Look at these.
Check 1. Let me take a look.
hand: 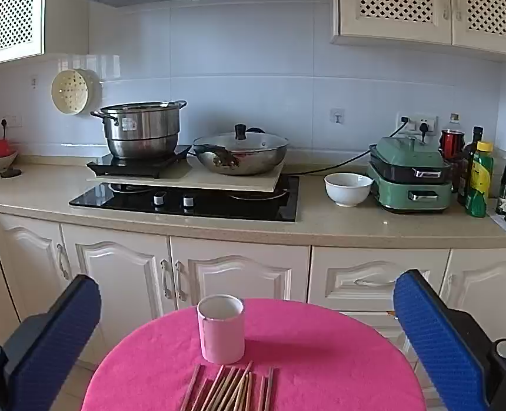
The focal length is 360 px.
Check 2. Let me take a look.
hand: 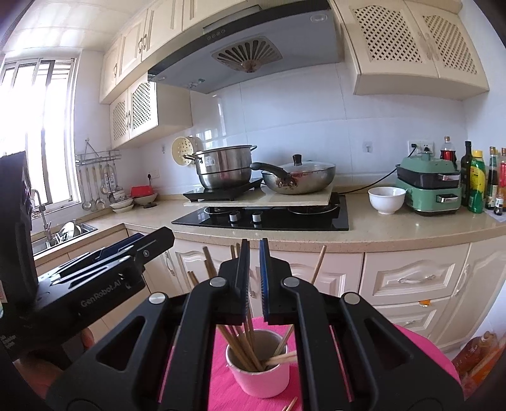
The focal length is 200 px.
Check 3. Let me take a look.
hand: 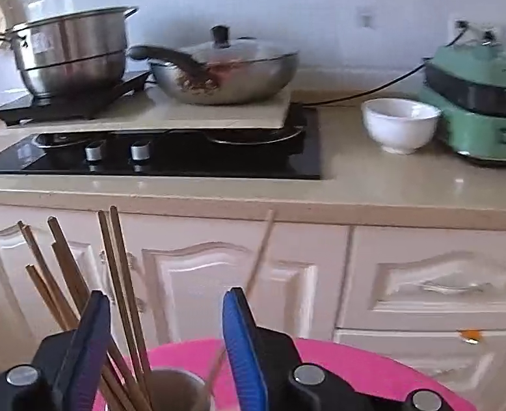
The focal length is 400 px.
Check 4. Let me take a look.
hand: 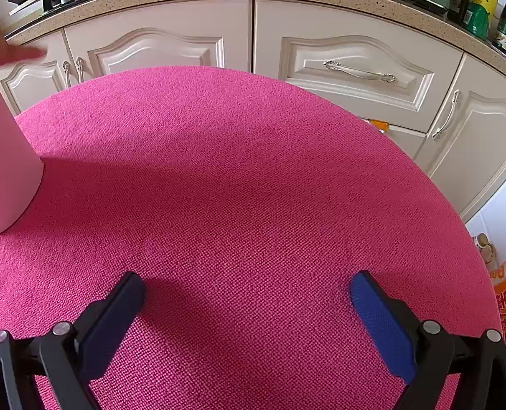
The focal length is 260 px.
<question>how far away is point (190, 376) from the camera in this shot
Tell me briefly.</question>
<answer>Somewhere near 0.09 m.</answer>
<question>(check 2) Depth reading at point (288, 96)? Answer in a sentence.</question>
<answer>I'd estimate 1.00 m.</answer>
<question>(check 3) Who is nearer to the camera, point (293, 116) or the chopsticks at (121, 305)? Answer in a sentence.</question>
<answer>The chopsticks at (121, 305) are in front.</answer>
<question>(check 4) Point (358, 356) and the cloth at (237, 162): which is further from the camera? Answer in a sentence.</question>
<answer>The cloth at (237, 162), it's more distant.</answer>
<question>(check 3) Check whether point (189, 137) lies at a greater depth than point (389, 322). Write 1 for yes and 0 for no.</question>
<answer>1</answer>
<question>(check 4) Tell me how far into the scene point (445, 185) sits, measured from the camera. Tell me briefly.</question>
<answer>Maybe 0.60 m.</answer>
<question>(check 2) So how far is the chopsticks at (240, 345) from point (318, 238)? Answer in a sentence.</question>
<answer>They're about 0.40 m apart.</answer>
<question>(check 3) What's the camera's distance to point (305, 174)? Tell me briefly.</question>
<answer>Somewhere near 0.66 m.</answer>
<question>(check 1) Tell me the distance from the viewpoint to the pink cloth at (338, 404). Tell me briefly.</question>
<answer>0.52 m, roughly.</answer>
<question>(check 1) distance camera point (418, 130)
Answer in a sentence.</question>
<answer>The camera is 1.36 m from point (418, 130).</answer>
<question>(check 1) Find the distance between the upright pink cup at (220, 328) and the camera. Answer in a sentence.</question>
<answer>It's roughly 0.59 m from the lens.</answer>
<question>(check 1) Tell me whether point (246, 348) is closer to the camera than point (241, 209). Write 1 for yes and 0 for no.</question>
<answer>1</answer>
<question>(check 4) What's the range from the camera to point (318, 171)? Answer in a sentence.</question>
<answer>Point (318, 171) sits about 0.16 m away.</answer>
